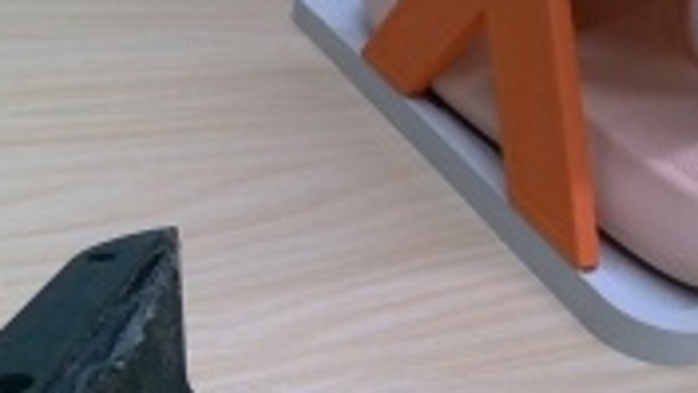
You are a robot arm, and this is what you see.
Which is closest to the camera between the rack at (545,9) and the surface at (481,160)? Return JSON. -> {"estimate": "rack at (545,9)"}
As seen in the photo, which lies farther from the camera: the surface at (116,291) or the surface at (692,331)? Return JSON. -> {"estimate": "surface at (692,331)"}
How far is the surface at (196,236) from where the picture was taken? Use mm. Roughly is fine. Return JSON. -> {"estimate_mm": 250}
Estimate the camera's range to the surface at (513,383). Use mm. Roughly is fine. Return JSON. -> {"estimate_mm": 213}
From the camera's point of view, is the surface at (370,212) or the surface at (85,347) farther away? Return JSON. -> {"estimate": "surface at (370,212)"}
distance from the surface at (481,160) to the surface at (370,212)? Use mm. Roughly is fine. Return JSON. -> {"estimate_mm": 43}
